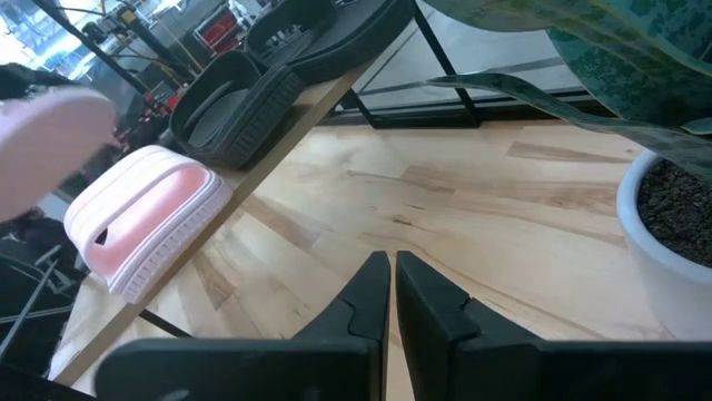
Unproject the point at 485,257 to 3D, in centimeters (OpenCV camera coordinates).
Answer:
(10.2, 4.3, 28.1)

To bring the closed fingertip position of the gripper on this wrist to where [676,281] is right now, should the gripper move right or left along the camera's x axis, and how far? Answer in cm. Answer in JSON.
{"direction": "right", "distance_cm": 11.4}

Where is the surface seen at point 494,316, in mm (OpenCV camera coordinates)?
(25, 21, 65)

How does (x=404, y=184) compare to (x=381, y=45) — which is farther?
(x=404, y=184)

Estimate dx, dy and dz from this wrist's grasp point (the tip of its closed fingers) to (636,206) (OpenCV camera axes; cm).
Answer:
(11.7, -1.7, 5.2)

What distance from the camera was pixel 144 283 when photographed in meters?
0.244

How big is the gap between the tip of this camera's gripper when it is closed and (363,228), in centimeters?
29.6

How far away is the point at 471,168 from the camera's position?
14.27 inches

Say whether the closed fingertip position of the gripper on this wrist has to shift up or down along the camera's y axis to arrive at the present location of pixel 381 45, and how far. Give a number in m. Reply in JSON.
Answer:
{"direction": "up", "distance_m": 0.137}

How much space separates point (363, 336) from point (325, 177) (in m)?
0.507

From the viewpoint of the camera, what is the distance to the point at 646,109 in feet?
0.450

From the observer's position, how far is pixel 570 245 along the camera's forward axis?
0.805ft

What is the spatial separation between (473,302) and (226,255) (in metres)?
0.571

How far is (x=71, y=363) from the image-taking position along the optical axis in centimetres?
24.0

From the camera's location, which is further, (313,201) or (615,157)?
(313,201)

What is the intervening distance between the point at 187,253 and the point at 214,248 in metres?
0.404

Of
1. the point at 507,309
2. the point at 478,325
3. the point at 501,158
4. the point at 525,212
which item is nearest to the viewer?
the point at 478,325

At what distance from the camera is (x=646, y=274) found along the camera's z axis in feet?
0.506

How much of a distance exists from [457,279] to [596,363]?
0.258 metres

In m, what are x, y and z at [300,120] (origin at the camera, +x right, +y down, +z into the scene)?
(-0.044, -0.066, 0.289)

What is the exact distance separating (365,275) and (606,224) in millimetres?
227

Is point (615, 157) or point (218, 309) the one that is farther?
point (218, 309)

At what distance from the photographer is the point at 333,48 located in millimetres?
271

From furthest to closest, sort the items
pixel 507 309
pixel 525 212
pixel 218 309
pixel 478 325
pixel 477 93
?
pixel 218 309 → pixel 477 93 → pixel 525 212 → pixel 507 309 → pixel 478 325

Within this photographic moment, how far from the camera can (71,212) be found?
0.265 metres

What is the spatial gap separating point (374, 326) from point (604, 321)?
0.202m

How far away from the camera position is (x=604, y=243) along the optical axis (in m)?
0.232
